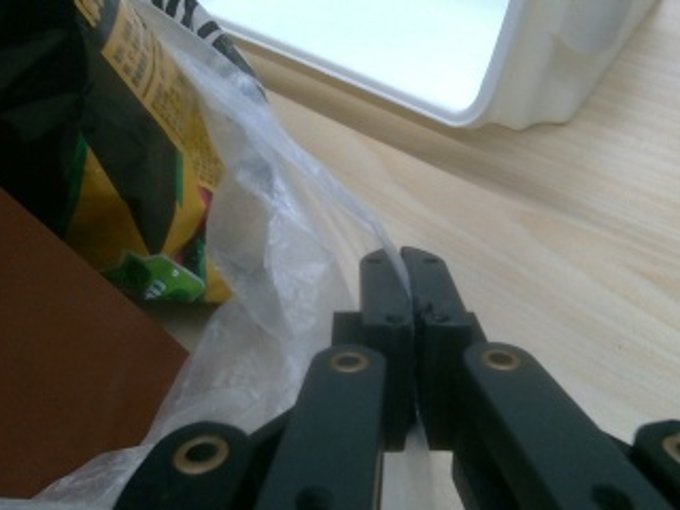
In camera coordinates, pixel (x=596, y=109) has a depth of 21.4 cm.
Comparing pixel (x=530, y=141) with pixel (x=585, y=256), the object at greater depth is pixel (x=530, y=141).
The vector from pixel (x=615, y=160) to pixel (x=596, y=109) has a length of 3.2 cm.
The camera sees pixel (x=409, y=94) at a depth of 19.8 cm.
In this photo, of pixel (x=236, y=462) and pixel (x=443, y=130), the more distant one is pixel (x=443, y=130).
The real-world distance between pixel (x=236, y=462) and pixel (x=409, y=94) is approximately 17.6 cm.
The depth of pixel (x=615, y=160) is 19.8 cm.
